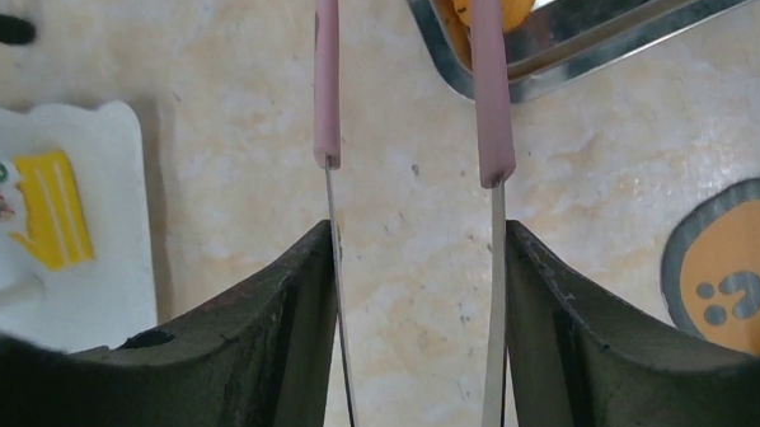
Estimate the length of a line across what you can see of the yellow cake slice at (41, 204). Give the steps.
True size ≈ 7.2 cm
Edge pixels: (30, 155), (57, 269)
Size in pixels = √((57 − 30)² + (269 − 155)²) = 117 px
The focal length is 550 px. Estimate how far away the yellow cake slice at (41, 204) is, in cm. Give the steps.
Depth = focal length × true size / size in pixels = 550 × 7.2 / 117 = 33.8 cm
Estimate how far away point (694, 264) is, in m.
0.257
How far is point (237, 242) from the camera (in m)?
0.327
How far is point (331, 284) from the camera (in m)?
0.123
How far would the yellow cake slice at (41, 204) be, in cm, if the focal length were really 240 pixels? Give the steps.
Depth = focal length × true size / size in pixels = 240 × 7.2 / 117 = 14.8 cm
